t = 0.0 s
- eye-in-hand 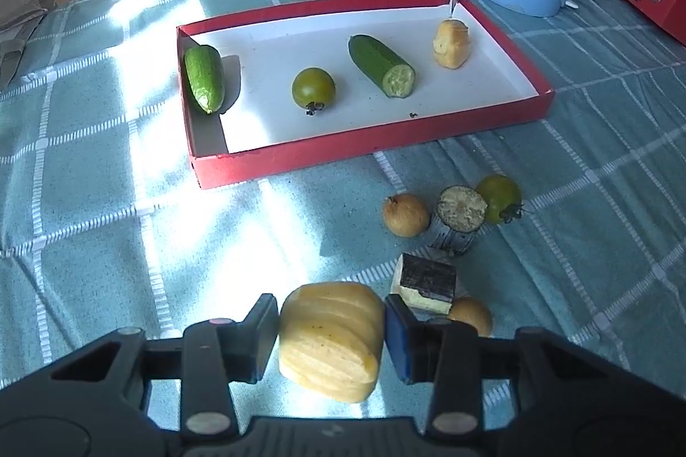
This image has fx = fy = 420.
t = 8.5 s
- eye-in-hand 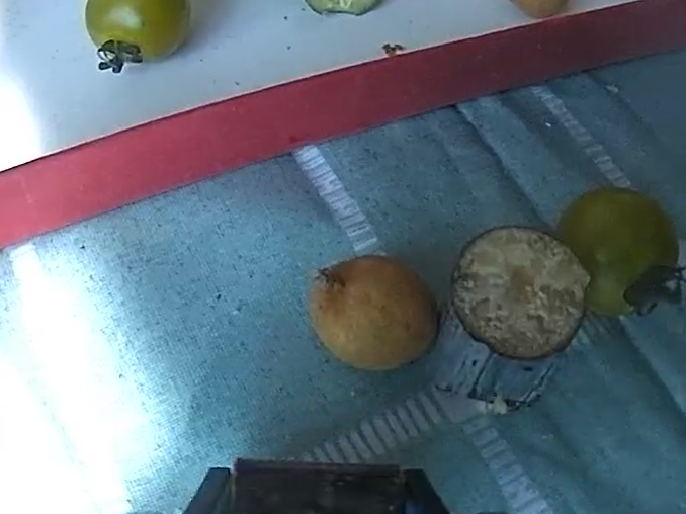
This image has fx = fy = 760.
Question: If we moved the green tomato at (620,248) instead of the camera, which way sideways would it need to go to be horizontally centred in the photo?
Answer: left

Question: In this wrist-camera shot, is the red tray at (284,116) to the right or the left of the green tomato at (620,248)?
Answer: left

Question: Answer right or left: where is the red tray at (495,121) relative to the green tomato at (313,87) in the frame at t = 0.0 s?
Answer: right

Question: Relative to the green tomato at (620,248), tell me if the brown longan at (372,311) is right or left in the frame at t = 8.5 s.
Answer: left

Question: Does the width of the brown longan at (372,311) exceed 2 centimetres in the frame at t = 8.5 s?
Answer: yes

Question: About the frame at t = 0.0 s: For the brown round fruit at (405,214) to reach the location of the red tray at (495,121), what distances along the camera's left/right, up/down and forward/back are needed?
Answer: right: 9.2 centimetres; up: 7.6 centimetres; forward: 7.0 centimetres

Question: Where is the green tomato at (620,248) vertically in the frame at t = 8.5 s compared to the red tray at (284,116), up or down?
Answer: down

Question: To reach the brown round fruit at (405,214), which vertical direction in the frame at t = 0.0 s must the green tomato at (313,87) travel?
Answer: down

